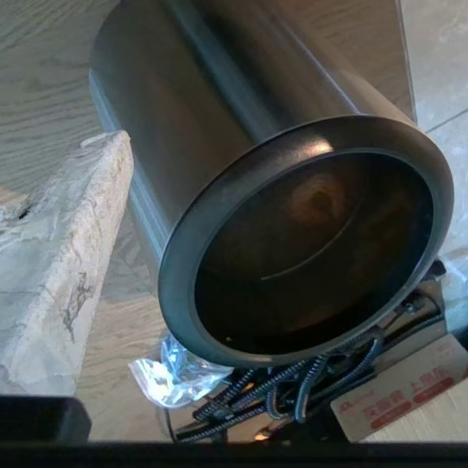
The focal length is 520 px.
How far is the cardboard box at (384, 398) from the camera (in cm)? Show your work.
Actual size ≈ 31.3 cm
Opposite edges: (340, 424), (466, 351)
Size in the image = √((466 − 340)² + (424 − 351)²) = 146 px
Depth = focal length × actual size / size in the image = 520 × 31.3 / 146 = 111.5 cm
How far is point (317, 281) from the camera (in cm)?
41.4
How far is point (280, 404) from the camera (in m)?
0.94
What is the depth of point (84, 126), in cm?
54.9
